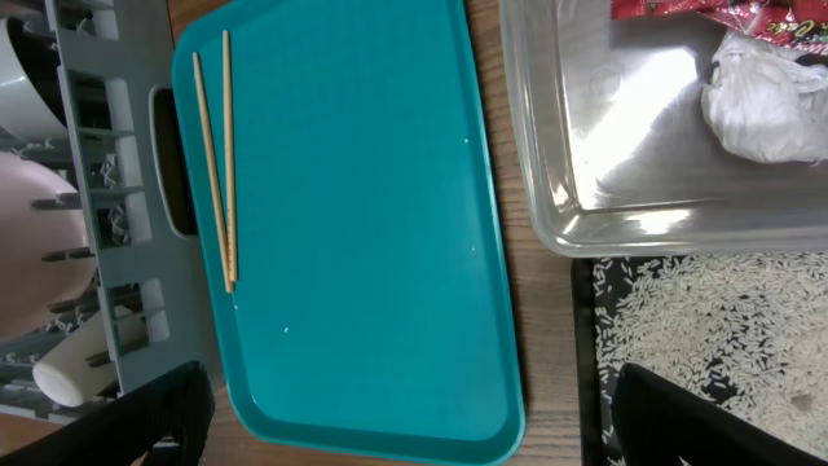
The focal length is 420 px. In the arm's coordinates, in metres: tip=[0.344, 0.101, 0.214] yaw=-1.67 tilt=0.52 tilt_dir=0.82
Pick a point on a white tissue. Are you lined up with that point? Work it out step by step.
White tissue: pixel (766, 92)
Spot straight below the gripper: (540, 247)
Gap right in the image: about 0.109 m
Gap up in the image: about 0.090 m
Image right, in the arm's axes = (cos(yaw), sin(yaw)) = (cos(-1.67), sin(-1.67)) = (-0.099, -0.995)
Image up, in the arm's axes = (-sin(yaw), cos(yaw)) = (0.995, -0.099)
Move = gap right * image right + gap up * image up = 0.109 * (-0.099, -0.995) + 0.090 * (0.995, -0.099) = (0.079, -0.117) m
New position = tip + move = (0.344, 0.101) + (0.079, -0.117) = (0.423, -0.016) m
Length of the move = sqrt(0.079^2 + (-0.117)^2) = 0.141 m
Lined up (within 0.02 m)? 0.141 >= 0.02, so no
